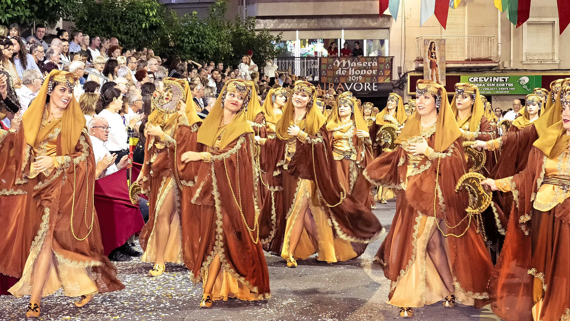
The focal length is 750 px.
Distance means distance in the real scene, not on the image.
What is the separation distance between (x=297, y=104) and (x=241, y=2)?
82.4ft

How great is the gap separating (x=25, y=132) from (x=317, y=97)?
4.39 m

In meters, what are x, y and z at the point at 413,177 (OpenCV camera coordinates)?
(1.11, 0.14, 6.41)

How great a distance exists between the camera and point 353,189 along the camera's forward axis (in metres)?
9.37

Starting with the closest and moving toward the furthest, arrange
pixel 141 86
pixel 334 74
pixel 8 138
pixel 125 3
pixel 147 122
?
pixel 8 138, pixel 147 122, pixel 141 86, pixel 125 3, pixel 334 74

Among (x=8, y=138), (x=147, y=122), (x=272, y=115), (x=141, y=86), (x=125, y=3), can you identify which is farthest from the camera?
(x=125, y=3)

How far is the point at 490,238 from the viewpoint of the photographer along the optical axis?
8417 mm

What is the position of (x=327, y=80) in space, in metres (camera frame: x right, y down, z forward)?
(1.58, -2.97, 27.86)

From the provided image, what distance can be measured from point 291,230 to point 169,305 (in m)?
2.29

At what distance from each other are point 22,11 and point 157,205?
284 inches

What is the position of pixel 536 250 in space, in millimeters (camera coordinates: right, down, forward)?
(1879, 671, 5529)

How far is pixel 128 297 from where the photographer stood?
7079 mm

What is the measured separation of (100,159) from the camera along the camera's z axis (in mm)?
7286

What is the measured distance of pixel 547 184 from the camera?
18.0 ft

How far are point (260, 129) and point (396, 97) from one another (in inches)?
233

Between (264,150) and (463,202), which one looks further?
(264,150)

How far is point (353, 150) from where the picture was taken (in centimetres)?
938

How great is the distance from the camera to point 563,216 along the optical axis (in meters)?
5.31

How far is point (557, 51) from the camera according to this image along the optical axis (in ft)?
103

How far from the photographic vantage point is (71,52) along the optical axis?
14743mm

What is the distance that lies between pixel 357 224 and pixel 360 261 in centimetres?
45

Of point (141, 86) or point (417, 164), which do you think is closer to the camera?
point (417, 164)

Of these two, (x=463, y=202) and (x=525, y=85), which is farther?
(x=525, y=85)
